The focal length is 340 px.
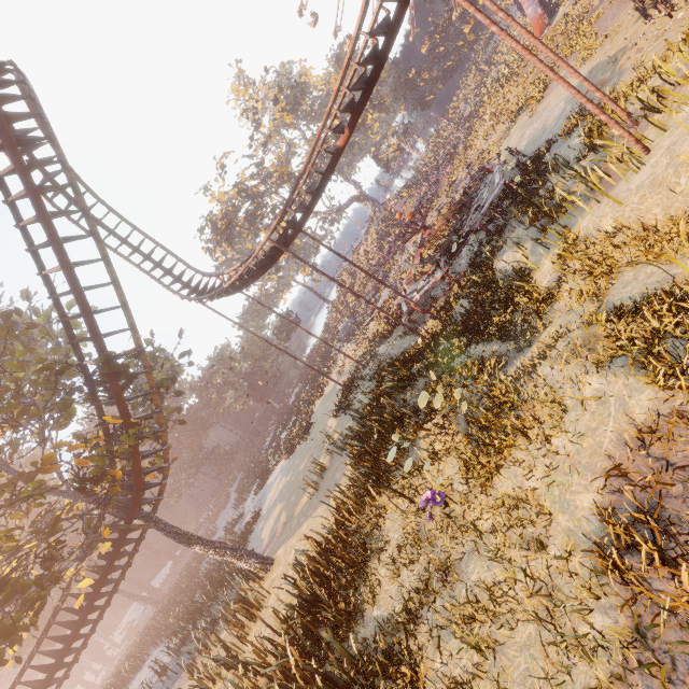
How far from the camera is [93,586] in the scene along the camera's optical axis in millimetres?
16656

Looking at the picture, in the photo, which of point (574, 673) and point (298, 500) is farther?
point (298, 500)

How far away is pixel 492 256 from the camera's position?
17656 millimetres

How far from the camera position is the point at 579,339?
736 cm

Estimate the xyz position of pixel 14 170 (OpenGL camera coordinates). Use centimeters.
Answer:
(-1132, 597, -1182)

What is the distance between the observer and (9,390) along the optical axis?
12.0 m

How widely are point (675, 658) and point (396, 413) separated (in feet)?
36.8

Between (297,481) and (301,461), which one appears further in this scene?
(301,461)

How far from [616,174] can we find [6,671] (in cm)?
9054

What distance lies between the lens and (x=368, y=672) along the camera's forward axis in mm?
6305

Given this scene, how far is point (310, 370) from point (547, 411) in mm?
48346

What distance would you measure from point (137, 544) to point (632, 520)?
20.8 meters

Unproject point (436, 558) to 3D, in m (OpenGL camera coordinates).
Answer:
(1.93, -4.48, -7.21)

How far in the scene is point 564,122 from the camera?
1711cm

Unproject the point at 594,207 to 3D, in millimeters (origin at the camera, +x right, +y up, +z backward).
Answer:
(8265, 4532, -11375)

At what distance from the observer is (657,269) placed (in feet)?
26.5

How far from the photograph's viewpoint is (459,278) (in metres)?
19.4

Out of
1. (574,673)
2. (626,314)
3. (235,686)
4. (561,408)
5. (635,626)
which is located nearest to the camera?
(635,626)

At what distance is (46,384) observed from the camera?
14719 millimetres

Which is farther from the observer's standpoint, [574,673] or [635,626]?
[574,673]

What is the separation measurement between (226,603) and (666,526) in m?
20.2

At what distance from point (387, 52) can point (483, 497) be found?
13.9 m

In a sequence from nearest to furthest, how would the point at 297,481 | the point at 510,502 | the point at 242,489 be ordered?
the point at 510,502 < the point at 297,481 < the point at 242,489
